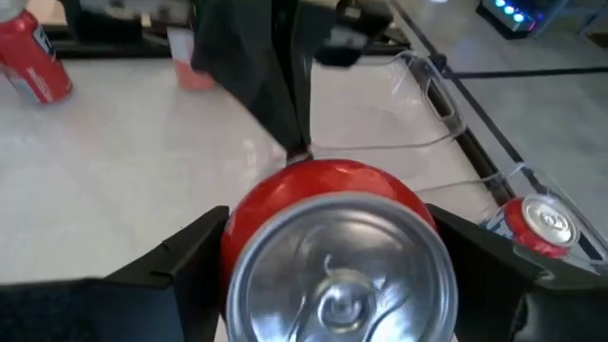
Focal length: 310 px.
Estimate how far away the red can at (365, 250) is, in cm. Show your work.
Real size ≈ 5.8 cm
Endpoints: (221, 250), (446, 250)
Size in the image = 446 − 221 = 225 px
Depth = focal length × real size / size in the image = 310 × 5.8 / 225 = 8.0 cm
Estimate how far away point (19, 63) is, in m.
0.381
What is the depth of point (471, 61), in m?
2.358
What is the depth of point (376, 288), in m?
0.073
